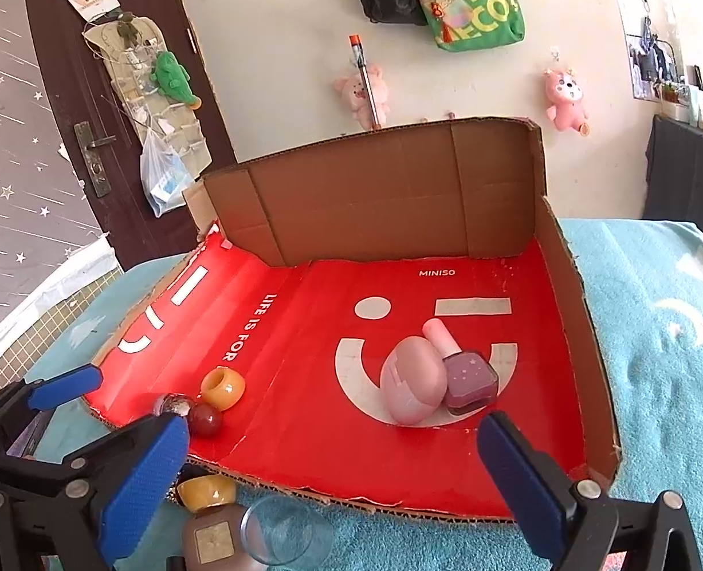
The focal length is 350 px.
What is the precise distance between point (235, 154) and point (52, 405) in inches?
62.12

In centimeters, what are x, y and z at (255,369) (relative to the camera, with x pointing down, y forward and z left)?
(6.8, 27.6, 7.9)

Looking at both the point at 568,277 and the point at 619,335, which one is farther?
the point at 619,335

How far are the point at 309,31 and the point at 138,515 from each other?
4.889 feet

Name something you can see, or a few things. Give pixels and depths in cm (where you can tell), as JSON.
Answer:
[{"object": "clear glass cup", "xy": [288, 532]}, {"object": "pink case", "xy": [414, 381], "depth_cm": 18.8}, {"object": "dark red cap", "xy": [207, 420], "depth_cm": 21.6}, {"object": "amber ring", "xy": [223, 386]}, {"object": "amber-capped grey perfume bottle", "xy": [216, 538], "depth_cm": 14.4}, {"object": "purple nail polish bottle", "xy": [466, 375], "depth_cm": 20.0}]

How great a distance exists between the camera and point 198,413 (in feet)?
0.716

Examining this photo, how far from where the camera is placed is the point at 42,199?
62.6 centimetres

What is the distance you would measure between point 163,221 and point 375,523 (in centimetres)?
124.1

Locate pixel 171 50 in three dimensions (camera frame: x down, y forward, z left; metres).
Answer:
(-0.994, 1.070, 0.715)

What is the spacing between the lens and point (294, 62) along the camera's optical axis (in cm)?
120.0

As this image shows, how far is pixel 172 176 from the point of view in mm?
1034

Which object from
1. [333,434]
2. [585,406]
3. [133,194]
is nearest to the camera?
[585,406]

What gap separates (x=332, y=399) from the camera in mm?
233

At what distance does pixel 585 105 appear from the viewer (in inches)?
38.49

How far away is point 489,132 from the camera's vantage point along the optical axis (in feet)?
0.862

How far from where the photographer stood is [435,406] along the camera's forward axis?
186 millimetres

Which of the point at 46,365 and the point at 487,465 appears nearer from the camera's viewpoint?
the point at 487,465

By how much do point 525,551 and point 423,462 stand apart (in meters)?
0.081
